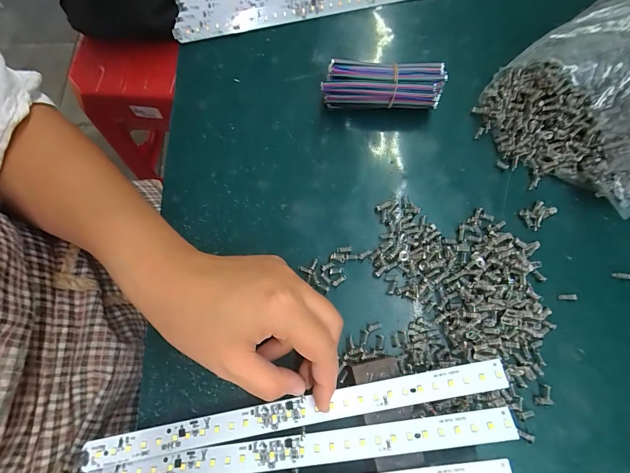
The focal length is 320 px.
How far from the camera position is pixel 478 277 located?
256 mm

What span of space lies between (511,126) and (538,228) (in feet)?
0.314

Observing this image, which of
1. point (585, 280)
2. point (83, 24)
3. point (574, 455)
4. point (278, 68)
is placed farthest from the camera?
point (83, 24)

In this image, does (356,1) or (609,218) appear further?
(356,1)

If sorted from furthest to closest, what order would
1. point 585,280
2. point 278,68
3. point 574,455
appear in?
1. point 278,68
2. point 585,280
3. point 574,455

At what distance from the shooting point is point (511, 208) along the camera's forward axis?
0.278m

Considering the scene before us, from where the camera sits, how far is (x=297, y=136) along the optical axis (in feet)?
0.988

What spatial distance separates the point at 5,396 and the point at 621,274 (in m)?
0.433

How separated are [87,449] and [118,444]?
2.0 centimetres

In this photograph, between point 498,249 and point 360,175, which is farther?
point 360,175

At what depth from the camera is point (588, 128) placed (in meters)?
0.271

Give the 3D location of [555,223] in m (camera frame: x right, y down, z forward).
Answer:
(0.204, -0.011, 0.273)

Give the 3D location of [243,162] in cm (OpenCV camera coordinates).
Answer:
(-6.5, -6.7, 29.4)

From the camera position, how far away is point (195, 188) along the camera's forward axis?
0.288 meters

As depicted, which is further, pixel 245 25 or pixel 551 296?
pixel 245 25

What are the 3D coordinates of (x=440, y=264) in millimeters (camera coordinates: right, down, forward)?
(100, 23, 258)

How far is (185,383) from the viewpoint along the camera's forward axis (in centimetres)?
24.0

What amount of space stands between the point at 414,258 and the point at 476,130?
144mm

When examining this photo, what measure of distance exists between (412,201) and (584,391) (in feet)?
0.613

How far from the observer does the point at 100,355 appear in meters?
0.253

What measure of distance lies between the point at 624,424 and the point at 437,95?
11.24 inches

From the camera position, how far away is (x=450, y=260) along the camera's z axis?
26.0 cm

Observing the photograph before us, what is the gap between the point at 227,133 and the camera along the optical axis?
304 mm
